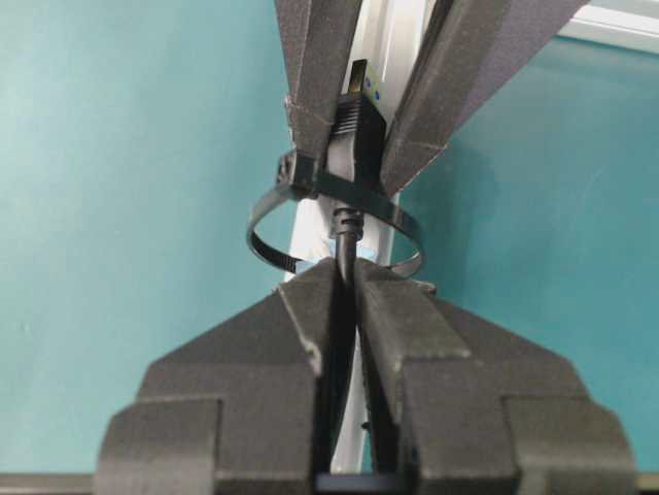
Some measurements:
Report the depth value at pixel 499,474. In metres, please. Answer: 0.064 m
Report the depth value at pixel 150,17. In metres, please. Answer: 0.247 m
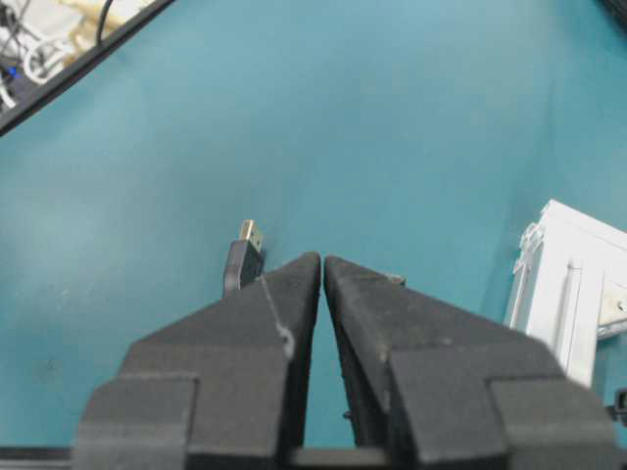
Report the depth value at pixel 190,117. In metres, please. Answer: 0.325 m
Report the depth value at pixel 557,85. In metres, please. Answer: 0.398 m
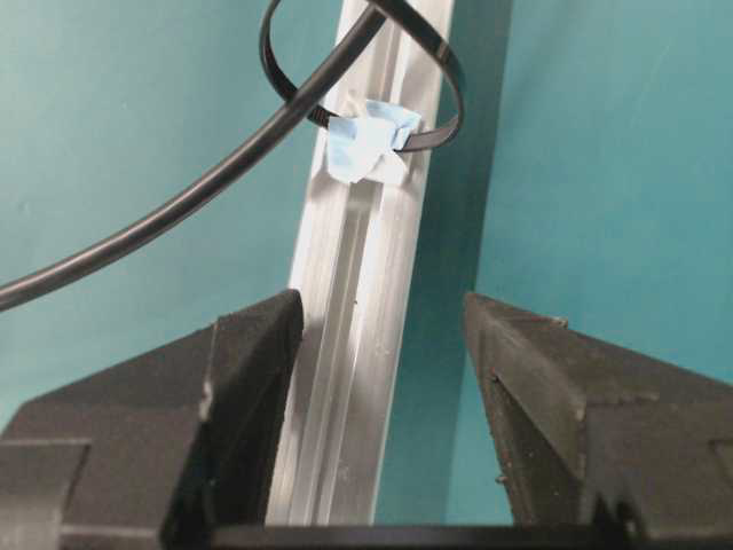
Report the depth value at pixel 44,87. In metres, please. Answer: 0.217 m
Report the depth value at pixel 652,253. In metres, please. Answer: 0.217 m
